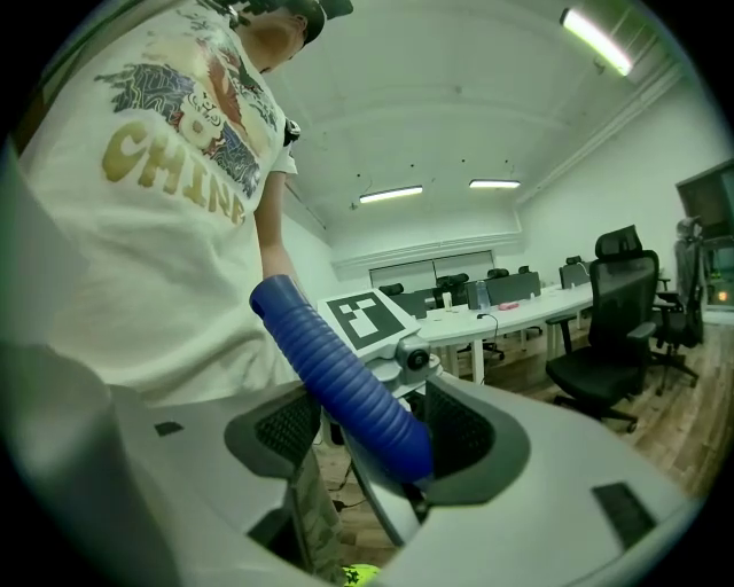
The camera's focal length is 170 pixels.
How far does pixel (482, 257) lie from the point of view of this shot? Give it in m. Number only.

4.398

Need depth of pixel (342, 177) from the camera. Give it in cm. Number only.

313.4

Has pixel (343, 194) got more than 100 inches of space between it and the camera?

yep

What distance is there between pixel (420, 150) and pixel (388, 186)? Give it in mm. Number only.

1138

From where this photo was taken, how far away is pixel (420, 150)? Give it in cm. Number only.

259.6

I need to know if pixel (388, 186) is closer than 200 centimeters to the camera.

nope

